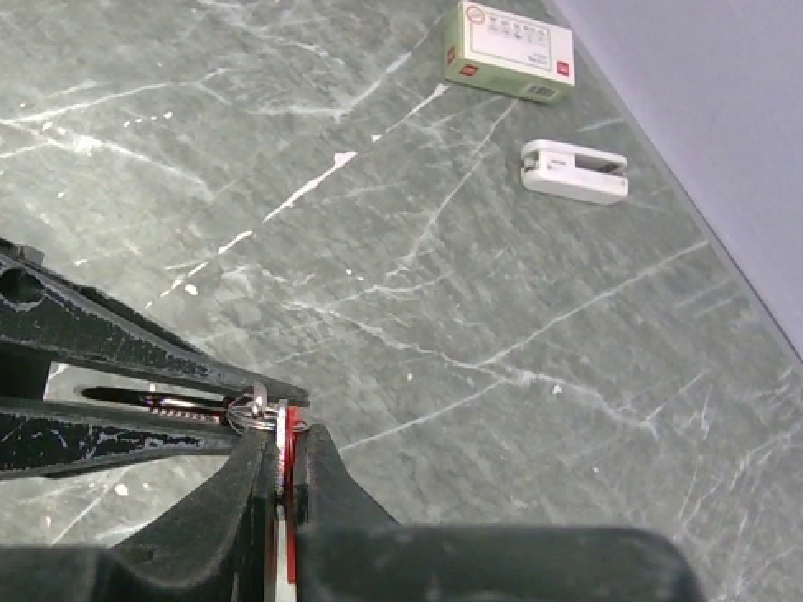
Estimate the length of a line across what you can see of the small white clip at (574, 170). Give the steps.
Actual span ≈ 4.1 cm
Opposite edges: (570, 196), (579, 148)
Span in pixels = √((579 − 570)² + (196 − 148)²) = 49 px
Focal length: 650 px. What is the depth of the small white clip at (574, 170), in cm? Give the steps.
Distance from the camera = focal length × actual span / span in pixels = 650 × 4.1 / 49 = 54.4 cm
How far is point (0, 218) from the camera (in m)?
0.414
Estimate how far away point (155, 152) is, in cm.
45.7
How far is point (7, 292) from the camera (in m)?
0.134
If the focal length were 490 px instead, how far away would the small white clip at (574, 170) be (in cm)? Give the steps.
Distance from the camera = focal length × actual span / span in pixels = 490 × 4.1 / 49 = 41.0 cm
